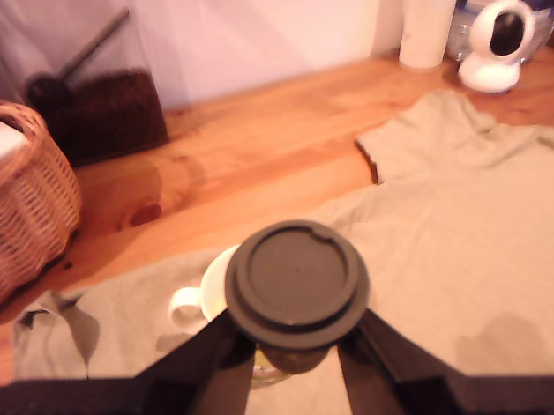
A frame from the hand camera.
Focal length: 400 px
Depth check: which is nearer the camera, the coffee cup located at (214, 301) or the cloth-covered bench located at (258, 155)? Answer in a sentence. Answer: Of the coffee cup located at (214, 301) and the cloth-covered bench located at (258, 155), the shallower in depth is the coffee cup.
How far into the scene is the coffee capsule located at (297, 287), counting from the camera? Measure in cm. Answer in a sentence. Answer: From the viewpoint of this photo, the coffee capsule located at (297, 287) is 9.4 cm away.
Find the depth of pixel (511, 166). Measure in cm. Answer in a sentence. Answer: Along the camera's viewing axis, pixel (511, 166) is 46.0 cm out.
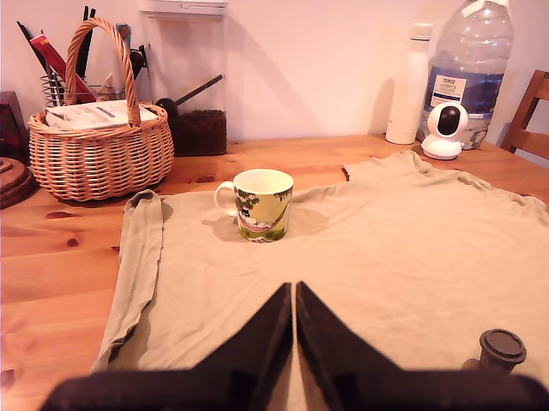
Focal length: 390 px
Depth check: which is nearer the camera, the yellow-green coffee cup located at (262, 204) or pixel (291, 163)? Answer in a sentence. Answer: Of the yellow-green coffee cup located at (262, 204) and pixel (291, 163), the shallower in depth is the yellow-green coffee cup located at (262, 204).
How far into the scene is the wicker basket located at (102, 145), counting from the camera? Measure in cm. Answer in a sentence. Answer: From the viewpoint of this photo, the wicker basket located at (102, 145) is 56.6 cm away.
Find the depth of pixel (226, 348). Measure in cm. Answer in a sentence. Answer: Along the camera's viewing axis, pixel (226, 348) is 8.6 cm out.
